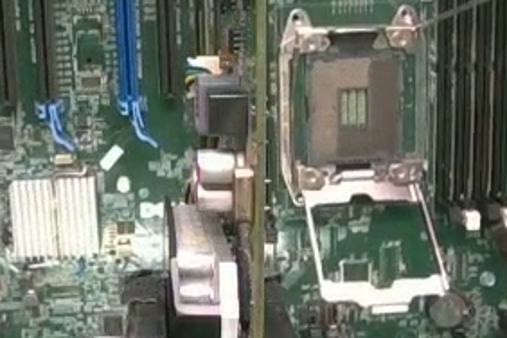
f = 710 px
The square CPU socket at pixel (353, 128) lies at roughly 369mm from the camera.
The range from the camera to the motherboard at pixel (81, 29) is 360mm.
To fit around the square CPU socket at pixel (353, 128), the fingers should spread 49mm.
